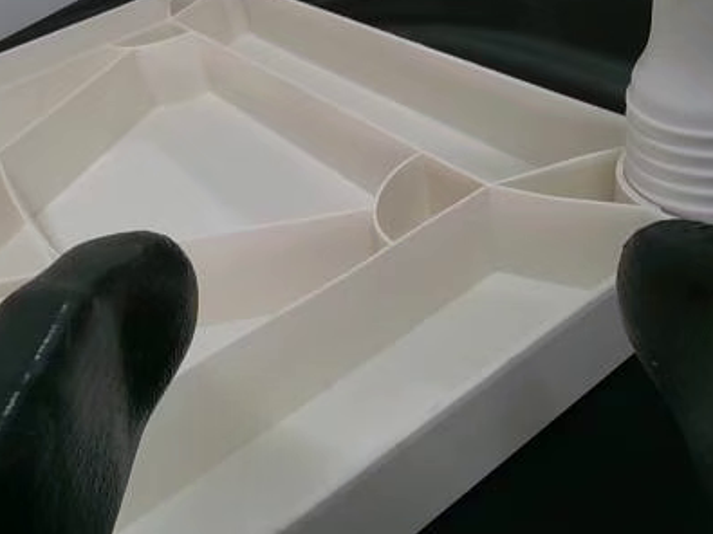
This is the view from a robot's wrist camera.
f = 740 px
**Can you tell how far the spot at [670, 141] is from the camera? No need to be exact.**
It's about 195 mm away.

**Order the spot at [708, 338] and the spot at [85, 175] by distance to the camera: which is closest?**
The closer one is the spot at [708, 338].

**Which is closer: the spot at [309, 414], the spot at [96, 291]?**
The nearer one is the spot at [96, 291].

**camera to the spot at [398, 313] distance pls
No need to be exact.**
I'd say 218 mm.

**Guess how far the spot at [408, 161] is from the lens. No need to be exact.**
That's 251 mm.

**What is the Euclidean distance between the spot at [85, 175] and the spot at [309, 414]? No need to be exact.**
Roughly 209 mm.

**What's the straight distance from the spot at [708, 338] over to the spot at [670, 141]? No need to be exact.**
Just about 127 mm.

